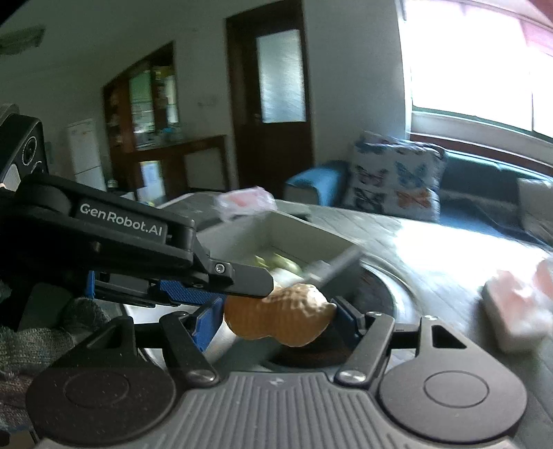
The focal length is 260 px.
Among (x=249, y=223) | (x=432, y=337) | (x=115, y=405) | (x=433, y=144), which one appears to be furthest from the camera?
(x=433, y=144)

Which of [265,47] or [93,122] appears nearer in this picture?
[265,47]

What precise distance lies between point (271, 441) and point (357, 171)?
1.689 metres

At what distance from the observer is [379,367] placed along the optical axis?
63mm

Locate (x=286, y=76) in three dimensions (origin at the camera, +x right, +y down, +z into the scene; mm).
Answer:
(100, -1627, 2172)

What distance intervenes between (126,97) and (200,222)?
4.291 m

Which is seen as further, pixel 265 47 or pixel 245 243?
pixel 265 47

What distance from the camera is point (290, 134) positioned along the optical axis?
2.290m

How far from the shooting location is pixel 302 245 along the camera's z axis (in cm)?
39.6

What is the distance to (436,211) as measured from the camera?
4.263ft

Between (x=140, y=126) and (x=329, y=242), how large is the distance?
4.661 metres

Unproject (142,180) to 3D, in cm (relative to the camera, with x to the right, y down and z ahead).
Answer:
(-218.0, -100.9, 377.0)

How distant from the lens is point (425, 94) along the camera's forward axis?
192.5 centimetres

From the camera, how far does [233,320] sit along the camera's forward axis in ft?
0.479

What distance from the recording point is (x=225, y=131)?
2.412 meters

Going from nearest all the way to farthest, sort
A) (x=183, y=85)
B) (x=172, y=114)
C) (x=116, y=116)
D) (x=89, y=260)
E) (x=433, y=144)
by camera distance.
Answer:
(x=89, y=260), (x=433, y=144), (x=183, y=85), (x=172, y=114), (x=116, y=116)

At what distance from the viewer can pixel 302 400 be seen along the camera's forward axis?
0.049m

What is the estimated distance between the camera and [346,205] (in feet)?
5.052

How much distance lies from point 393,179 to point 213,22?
7.825ft

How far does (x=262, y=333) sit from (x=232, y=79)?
2.609 metres

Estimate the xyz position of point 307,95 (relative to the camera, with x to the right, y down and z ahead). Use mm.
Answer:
(258, -1193, 1863)

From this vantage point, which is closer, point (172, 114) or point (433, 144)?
point (433, 144)

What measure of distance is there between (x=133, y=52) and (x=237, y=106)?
2.247 m
